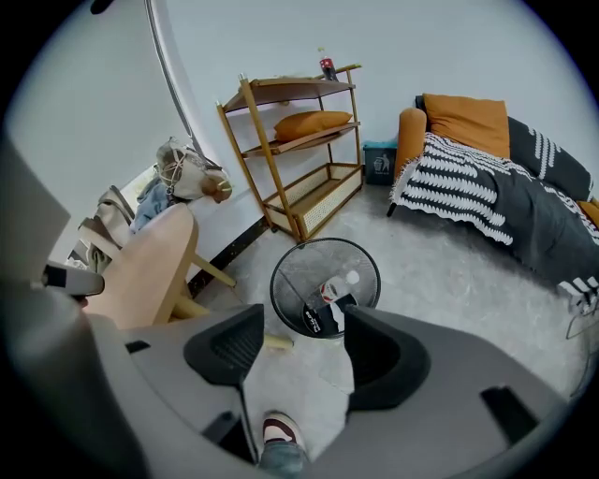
Is the surface at [324, 175] or the surface at [399, 185] the nearer one? Answer in JSON. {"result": "surface at [399, 185]"}
Guess how far the surface at [351, 120] is from the lens. (Unit: cm) Answer in JSON. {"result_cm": 69}
How far off is the surface at [351, 120] from the surface at [425, 243] in cm? Answer in JSON. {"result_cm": 81}
Can you tell how far the surface at [425, 243] is from the camera in cm? Answer in JSON. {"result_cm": 55}
How far back from the lens is the surface at [396, 189] in cm? Answer in JSON. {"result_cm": 50}
What's the range from the camera to the surface at [392, 293] in cm? Answer in JSON. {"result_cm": 46}
What's the camera's distance to the surface at [422, 267] in cm? Answer in JSON. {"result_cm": 48}
Distance between the surface at [392, 293] and the surface at [324, 175] please
(Unit: cm) Answer in JSON. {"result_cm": 93}
